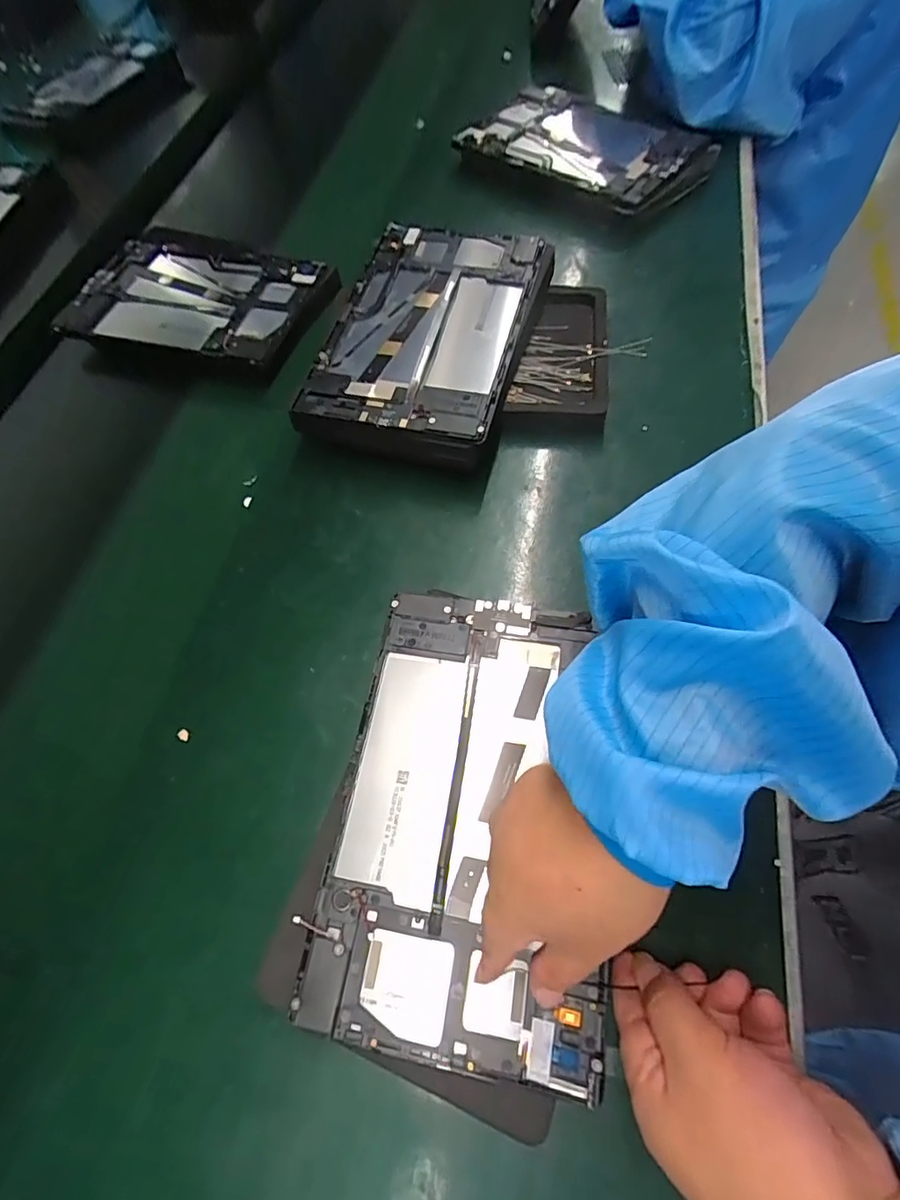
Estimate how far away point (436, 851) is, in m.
0.294
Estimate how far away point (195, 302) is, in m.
0.528
